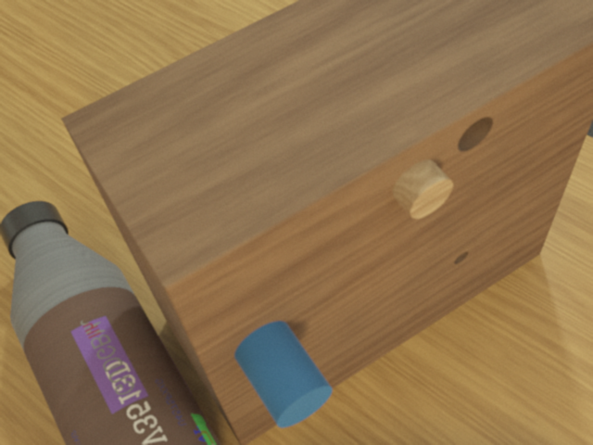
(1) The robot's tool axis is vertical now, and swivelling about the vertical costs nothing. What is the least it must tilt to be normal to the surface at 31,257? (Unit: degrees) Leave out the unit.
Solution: 26
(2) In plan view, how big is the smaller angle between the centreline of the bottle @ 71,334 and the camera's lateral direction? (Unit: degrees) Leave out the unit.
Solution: 58
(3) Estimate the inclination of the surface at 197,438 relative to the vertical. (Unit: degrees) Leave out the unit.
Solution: 39
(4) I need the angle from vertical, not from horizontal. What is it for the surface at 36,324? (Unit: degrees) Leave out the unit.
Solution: 58
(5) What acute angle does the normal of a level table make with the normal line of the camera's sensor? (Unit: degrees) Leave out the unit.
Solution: 33
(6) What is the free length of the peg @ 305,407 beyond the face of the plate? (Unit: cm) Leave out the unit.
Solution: 2.9
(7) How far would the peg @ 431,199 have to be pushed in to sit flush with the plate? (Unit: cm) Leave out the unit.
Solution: 0.9
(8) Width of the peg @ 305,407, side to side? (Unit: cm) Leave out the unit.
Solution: 2.2
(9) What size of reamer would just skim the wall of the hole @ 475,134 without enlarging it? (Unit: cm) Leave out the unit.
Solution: 1.4
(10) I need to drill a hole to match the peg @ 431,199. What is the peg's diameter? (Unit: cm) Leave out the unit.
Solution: 1.7
